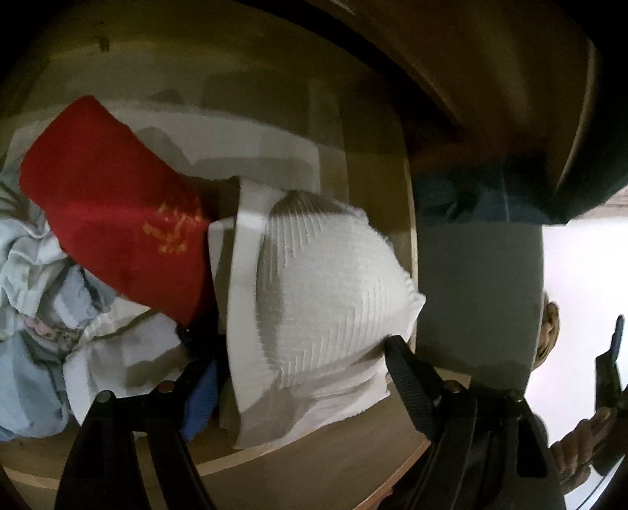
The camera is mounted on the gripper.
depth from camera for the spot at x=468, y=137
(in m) approx. 0.127 meters
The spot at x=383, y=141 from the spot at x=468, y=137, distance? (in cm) approx. 7.8 centimeters
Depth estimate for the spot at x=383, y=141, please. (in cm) approx. 18.4 centimeters
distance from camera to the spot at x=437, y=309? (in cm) approx. 27.9 centimeters
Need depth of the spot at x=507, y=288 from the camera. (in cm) approx. 20.7 centimeters
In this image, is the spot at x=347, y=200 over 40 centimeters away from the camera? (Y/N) N
